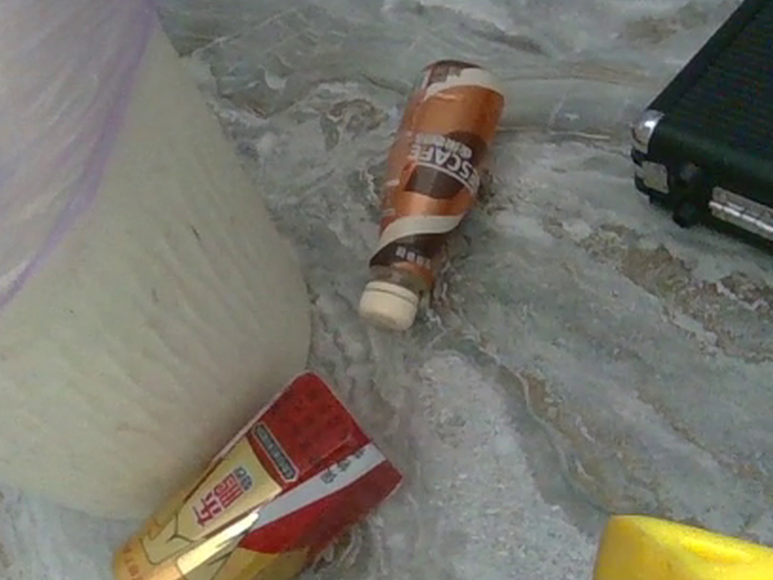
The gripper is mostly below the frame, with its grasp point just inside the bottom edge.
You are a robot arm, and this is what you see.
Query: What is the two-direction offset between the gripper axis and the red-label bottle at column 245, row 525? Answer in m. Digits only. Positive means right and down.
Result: (-0.019, 0.177)
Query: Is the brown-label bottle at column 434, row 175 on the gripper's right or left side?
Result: right
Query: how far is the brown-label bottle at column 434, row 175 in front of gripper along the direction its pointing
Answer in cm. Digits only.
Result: 33.9
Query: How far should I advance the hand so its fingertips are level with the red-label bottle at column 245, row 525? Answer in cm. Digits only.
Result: 19.1
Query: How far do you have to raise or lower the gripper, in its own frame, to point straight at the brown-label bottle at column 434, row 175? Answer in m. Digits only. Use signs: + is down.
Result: 0.055
